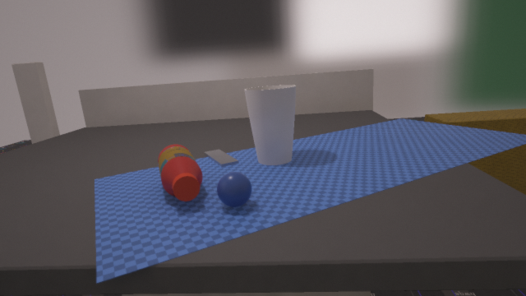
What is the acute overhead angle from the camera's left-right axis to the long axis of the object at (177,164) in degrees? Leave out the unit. 70
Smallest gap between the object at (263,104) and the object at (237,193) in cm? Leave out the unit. 13
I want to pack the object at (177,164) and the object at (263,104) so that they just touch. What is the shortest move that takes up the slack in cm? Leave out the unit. 10
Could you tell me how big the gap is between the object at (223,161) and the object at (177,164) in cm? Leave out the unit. 5
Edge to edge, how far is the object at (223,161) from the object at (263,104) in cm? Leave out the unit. 3
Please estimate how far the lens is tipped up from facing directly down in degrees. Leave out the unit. 76
